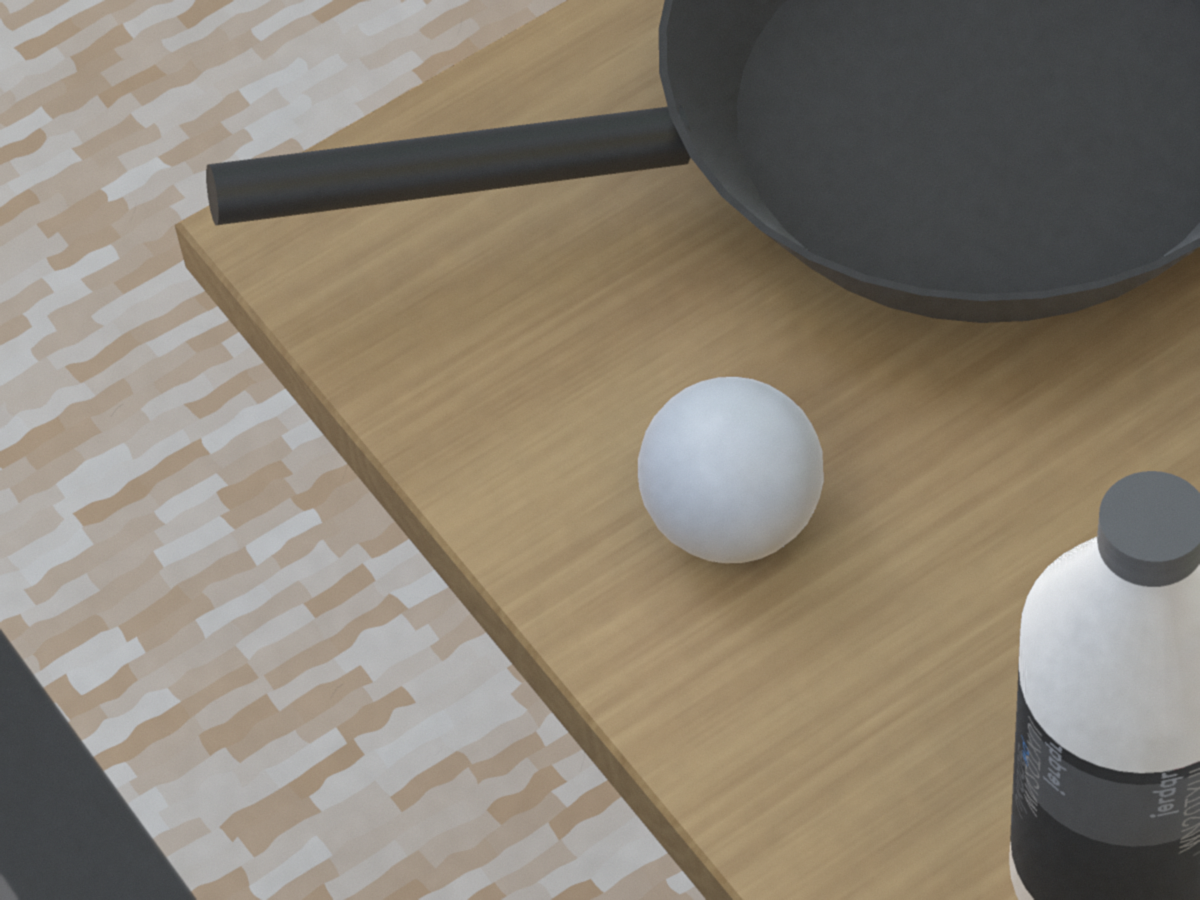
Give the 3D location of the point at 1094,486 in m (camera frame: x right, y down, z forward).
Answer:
(0.170, 0.013, 1.248)

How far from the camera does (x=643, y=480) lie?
3.985ft

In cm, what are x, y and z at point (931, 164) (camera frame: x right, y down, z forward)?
(12.1, -10.5, 132.8)

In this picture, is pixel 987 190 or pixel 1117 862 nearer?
pixel 1117 862

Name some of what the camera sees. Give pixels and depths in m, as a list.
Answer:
- ball (730, 470): 1.193 m

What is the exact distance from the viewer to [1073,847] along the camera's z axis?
3.591ft

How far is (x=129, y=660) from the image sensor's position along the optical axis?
2.124 m

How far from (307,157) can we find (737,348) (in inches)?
6.57

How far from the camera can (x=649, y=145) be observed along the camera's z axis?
4.242ft

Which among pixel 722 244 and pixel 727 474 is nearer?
pixel 727 474

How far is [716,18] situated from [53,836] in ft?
2.873

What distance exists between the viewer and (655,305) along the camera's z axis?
51.39 inches

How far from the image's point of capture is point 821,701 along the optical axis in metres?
1.207

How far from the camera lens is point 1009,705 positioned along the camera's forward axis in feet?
3.940

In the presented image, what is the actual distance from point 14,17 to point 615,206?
1.173 m

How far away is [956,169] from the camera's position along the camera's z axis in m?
1.326

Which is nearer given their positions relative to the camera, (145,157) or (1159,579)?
(1159,579)

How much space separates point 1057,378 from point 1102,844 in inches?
9.36
